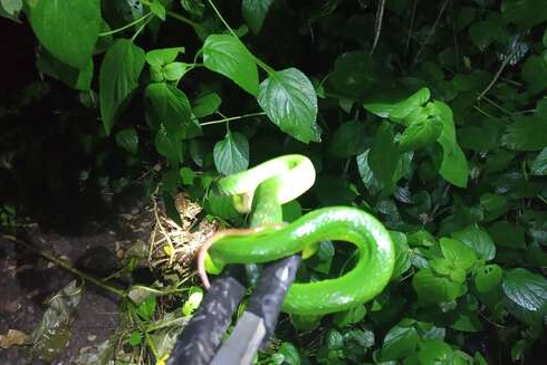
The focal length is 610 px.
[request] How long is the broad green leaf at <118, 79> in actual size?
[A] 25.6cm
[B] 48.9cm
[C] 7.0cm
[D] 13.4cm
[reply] [C] 7.0cm
